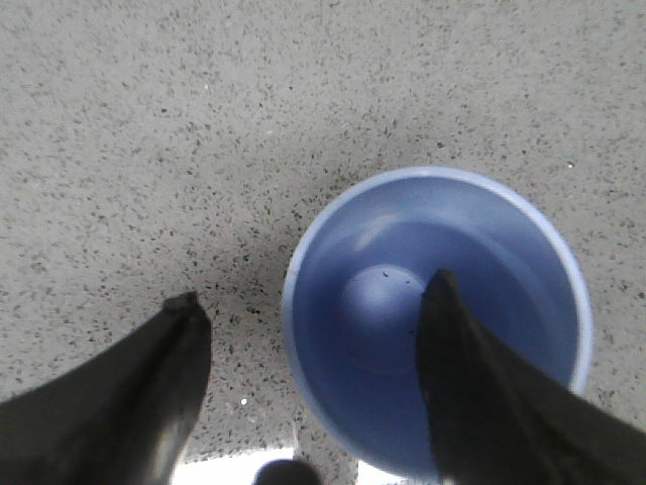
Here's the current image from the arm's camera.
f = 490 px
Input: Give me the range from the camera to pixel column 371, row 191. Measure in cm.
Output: Approximately 13.8cm.
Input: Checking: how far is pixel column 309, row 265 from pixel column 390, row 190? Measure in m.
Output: The distance is about 0.032m.
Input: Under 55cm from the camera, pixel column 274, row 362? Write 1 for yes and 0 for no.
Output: 1
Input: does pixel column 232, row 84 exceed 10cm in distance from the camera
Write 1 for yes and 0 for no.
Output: 1
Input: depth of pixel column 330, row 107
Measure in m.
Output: It's about 0.257m away.
